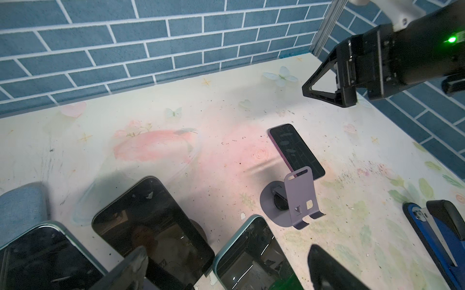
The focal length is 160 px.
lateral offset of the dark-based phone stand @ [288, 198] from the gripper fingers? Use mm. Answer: 100 to the right
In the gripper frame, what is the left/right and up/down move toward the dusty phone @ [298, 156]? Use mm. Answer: 170 to the right / 77 down
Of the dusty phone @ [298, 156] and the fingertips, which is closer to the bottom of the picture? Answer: the fingertips
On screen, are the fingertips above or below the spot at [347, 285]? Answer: above
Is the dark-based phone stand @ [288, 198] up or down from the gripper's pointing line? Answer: down
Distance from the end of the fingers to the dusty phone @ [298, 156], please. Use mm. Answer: 332
